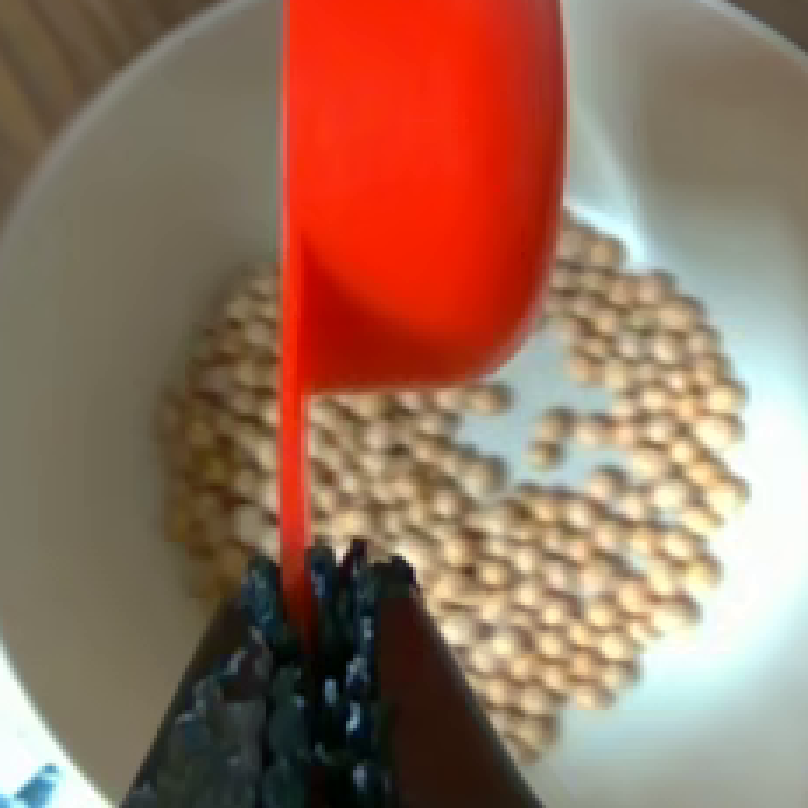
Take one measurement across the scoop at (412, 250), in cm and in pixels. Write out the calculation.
Actual size ≈ 2.7 cm
Edges: (285, 249), (551, 252)
Size in the image = √((551 − 285)² + (252 − 249)²) = 266 px
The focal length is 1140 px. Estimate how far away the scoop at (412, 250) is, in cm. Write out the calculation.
Depth = focal length × actual size / size in the image = 1140 × 2.7 / 266 = 11.6 cm
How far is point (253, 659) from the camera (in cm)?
8.5
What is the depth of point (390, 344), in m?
0.111
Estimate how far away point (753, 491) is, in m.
0.218
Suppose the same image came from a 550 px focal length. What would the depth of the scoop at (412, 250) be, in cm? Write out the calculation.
Depth = focal length × actual size / size in the image = 550 × 2.7 / 266 = 5.6 cm
